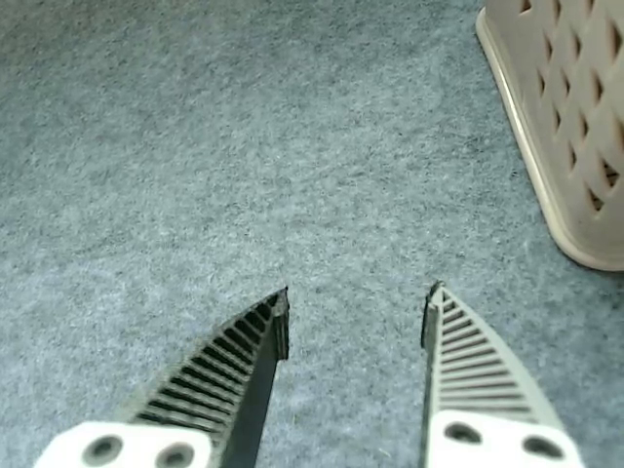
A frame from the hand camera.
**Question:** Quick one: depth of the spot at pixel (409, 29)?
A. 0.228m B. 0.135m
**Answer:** A

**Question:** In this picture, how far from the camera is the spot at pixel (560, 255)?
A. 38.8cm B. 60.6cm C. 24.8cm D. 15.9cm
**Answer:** D

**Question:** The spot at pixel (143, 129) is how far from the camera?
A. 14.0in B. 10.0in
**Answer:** B

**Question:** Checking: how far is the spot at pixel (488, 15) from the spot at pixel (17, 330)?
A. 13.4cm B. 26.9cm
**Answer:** B

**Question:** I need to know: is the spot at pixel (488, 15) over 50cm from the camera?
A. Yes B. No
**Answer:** B

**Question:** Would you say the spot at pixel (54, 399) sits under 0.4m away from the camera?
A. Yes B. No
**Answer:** A

